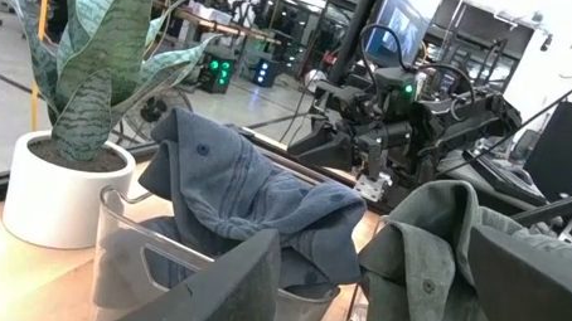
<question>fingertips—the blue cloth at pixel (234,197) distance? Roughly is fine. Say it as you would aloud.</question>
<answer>Two hundred twenty-three millimetres.</answer>
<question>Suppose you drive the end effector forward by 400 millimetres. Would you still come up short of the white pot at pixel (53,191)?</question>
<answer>No.</answer>
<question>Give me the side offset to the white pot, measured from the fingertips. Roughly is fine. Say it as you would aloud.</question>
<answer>Left by two hundred forty millimetres.</answer>
